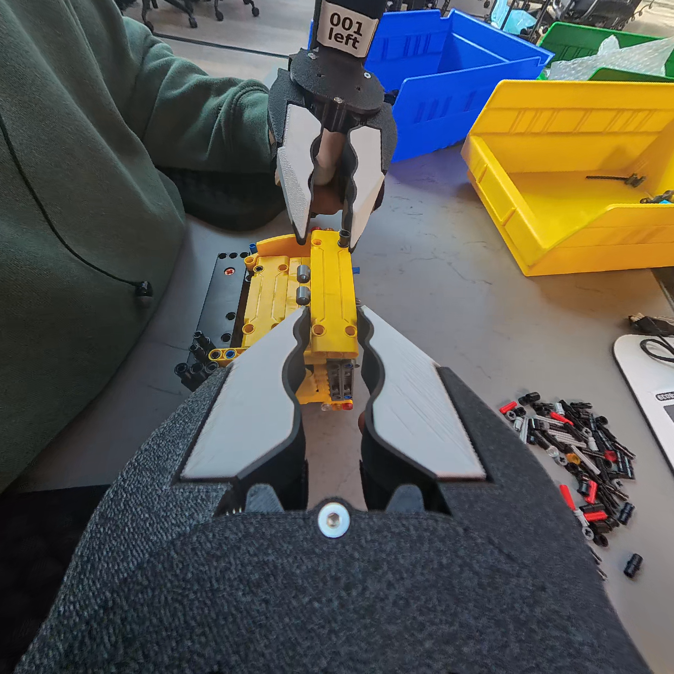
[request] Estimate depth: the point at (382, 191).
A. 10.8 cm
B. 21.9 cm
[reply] B
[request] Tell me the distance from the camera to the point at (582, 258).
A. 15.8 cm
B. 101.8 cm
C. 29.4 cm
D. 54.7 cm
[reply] C
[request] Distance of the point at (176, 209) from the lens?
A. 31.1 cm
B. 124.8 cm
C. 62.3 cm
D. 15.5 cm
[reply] A
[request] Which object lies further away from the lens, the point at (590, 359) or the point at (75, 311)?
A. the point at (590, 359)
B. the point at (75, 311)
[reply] A
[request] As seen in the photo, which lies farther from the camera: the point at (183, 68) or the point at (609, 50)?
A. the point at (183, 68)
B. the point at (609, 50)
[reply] B
